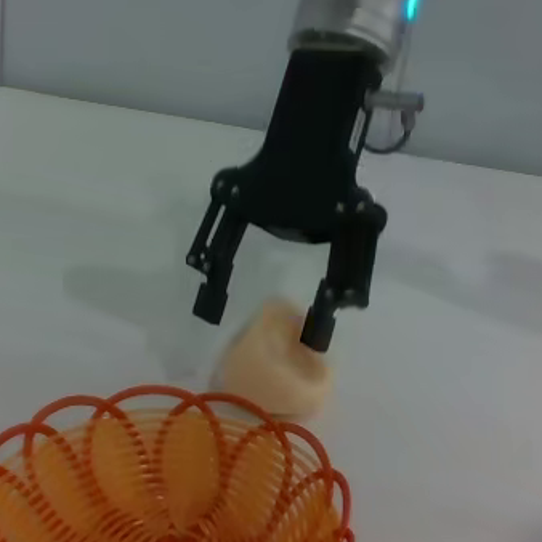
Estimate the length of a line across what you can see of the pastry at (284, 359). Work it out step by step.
Physical size ≈ 5.2 cm
Endpoints: (233, 338), (329, 377)
Size in the image = √((329 − 233)² + (377 − 338)²) = 104 px
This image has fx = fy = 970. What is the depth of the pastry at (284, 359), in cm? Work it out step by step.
Depth = focal length × physical size / size in the image = 970 × 5.2 / 104 = 48.5 cm
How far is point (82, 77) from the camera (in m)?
0.966
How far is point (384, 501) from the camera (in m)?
0.439
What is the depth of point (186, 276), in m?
0.628
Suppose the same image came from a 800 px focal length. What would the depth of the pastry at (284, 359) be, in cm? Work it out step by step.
Depth = focal length × physical size / size in the image = 800 × 5.2 / 104 = 40.0 cm
